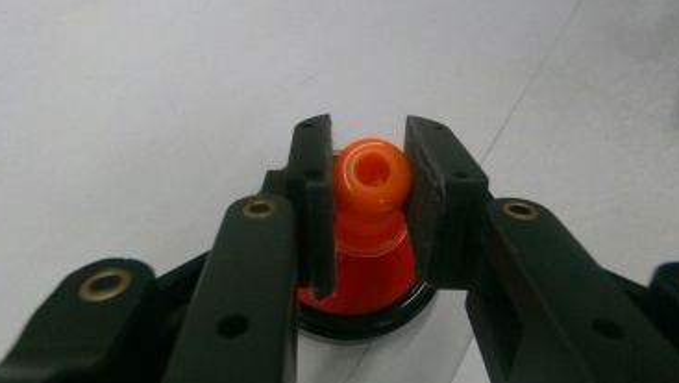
Query: Say the depth of the orange stamp at pixel 370,178. Give it in cm.
Result: Close to 10.2cm.
Query: Is the spot at pixel 0,219 less than 20cm from the camera?
Result: Yes
Query: How far back from the lens is the spot at pixel 555,148 (cm)?
Result: Depth: 17.6cm.
Query: What's the length of the vector from the spot at pixel 457,356 to the orange stamp at pixel 370,178 (cm)?
Result: ~6.9cm
Query: I'm wondering how far the spot at pixel 311,321 is from the spot at pixel 36,165. Give it in cm.
Result: Approximately 12.4cm.
Query: What's the distance from my viewpoint to the spot at pixel 476,128 (cm)?
Result: Estimated at 17.9cm.
Query: which one is more distant the spot at pixel 393,222 or the spot at pixel 457,356
Result: Probably the spot at pixel 457,356.
Query: Tell me the distance from the camera to the spot at pixel 311,321. Give it in cm.
Result: The spot at pixel 311,321 sits about 12.0cm away.
